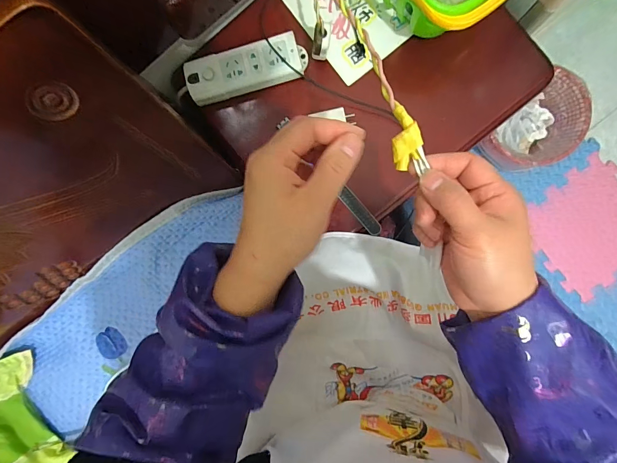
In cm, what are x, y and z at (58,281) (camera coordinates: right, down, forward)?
(-33.6, 6.7, 44.6)

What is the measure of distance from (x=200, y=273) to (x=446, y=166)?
19.7 cm

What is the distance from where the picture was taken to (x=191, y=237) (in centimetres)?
49.6

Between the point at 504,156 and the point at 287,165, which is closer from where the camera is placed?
the point at 287,165

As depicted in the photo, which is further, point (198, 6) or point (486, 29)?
point (486, 29)

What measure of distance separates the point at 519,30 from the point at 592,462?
1.700ft

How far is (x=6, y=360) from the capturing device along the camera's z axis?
1.584ft

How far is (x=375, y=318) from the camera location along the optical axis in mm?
472

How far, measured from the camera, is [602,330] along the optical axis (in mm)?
892

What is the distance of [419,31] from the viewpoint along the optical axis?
1.492 feet

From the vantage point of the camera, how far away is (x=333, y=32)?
18.92 inches

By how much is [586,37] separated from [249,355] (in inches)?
44.03

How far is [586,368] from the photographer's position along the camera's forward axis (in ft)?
0.681

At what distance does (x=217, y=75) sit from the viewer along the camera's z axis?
0.467 m

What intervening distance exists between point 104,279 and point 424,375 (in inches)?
18.75

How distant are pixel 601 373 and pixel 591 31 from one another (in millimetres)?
1010

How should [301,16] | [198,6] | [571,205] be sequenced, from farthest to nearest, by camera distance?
1. [571,205]
2. [301,16]
3. [198,6]

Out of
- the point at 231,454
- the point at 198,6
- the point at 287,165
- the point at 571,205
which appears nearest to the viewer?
the point at 287,165

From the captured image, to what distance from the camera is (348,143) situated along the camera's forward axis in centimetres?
21.8

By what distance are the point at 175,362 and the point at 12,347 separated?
1.388ft

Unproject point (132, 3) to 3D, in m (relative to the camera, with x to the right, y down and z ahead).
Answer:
(-0.241, -0.312, 0.454)

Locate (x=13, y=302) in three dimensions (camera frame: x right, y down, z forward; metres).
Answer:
(-0.375, 0.091, 0.421)

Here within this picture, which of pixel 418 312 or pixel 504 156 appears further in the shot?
pixel 504 156
